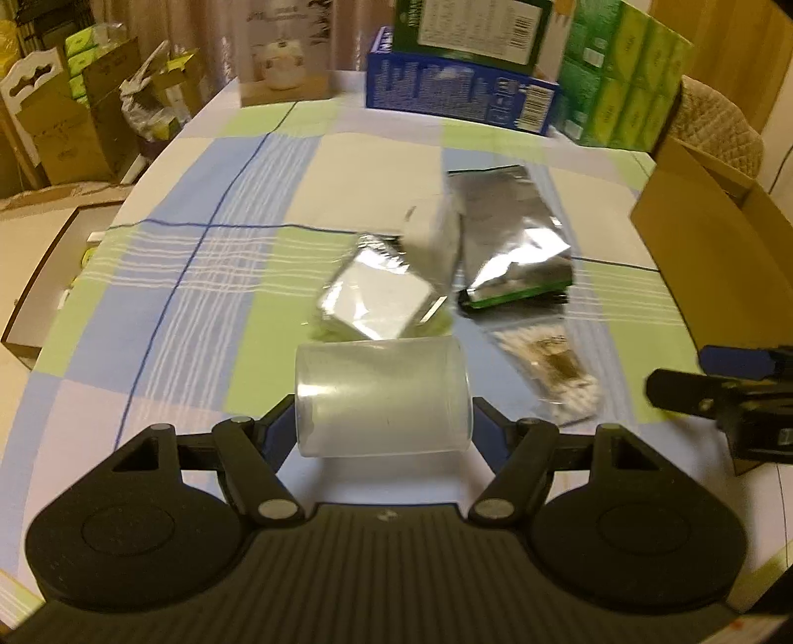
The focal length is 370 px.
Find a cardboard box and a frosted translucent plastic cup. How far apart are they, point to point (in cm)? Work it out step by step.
Cardboard box: at (400, 81), depth ≈ 43.7 cm
Frosted translucent plastic cup: at (384, 397), depth ≈ 14.0 cm
Difference across the image ≈ 35.3 cm
Depth difference = 43.7 − 14.0 = 29.7 cm
Distance = √(difference across the image² + depth difference²) = √(35.3² + 29.7²) = 46.1 cm
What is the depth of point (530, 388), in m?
0.241
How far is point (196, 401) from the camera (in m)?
0.212
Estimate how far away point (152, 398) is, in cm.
20.8
